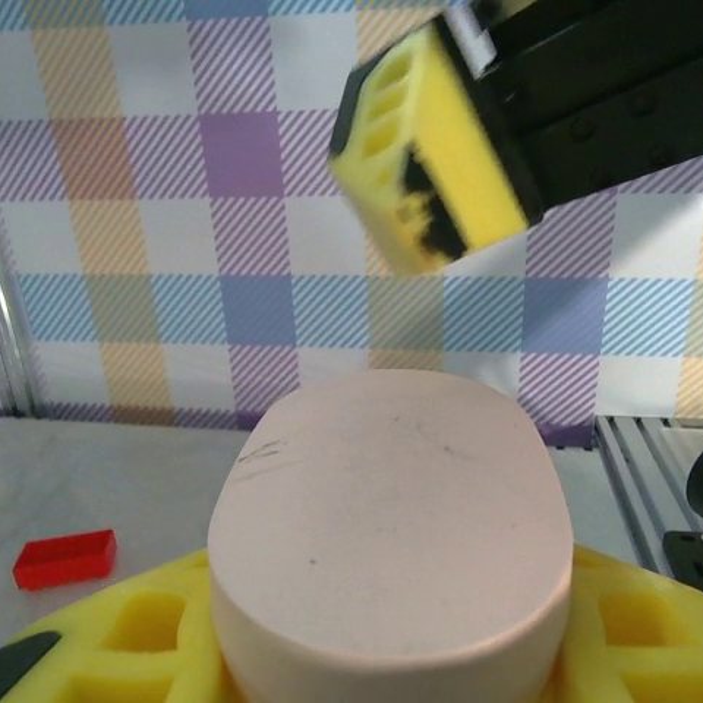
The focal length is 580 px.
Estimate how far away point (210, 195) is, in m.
0.643
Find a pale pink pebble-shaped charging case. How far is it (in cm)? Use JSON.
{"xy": [391, 533], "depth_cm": 5.8}
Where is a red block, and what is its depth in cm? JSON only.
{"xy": [76, 557], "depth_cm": 42.7}
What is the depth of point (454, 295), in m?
0.644
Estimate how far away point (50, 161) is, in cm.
65.4
